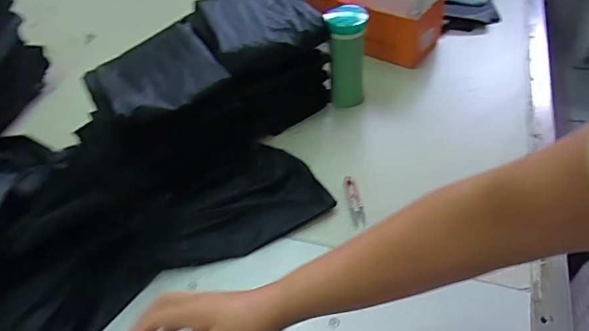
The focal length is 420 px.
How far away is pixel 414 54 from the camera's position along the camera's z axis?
1049 millimetres

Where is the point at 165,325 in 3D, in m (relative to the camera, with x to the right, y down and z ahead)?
(-0.114, 0.142, 0.376)

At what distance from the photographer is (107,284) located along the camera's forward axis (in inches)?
23.62

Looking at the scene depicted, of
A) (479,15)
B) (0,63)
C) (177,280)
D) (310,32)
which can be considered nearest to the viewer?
(177,280)

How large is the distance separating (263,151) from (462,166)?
2.054 feet

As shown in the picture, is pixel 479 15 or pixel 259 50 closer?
pixel 259 50

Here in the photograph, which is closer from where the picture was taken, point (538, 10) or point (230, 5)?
point (230, 5)

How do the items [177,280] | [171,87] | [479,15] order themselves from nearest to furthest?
1. [177,280]
2. [171,87]
3. [479,15]

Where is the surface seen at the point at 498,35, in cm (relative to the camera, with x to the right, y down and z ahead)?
(55.7, -35.4, 114.9)

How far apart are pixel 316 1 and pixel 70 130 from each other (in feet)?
2.10

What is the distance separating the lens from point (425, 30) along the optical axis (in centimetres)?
100.4

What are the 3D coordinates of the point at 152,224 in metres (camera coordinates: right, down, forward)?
(-0.222, 0.093, 0.668)

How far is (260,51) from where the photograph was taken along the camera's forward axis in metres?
0.78

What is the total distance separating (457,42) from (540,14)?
0.34 meters

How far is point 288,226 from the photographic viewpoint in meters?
0.68

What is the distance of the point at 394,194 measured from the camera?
3.618 ft

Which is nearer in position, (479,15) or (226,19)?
(226,19)

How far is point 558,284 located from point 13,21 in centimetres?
113.5

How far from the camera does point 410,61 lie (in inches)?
41.74

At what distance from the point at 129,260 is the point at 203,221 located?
0.12 meters

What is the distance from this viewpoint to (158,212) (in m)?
0.69

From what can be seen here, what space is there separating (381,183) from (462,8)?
57.1cm

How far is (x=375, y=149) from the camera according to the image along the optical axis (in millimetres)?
1034
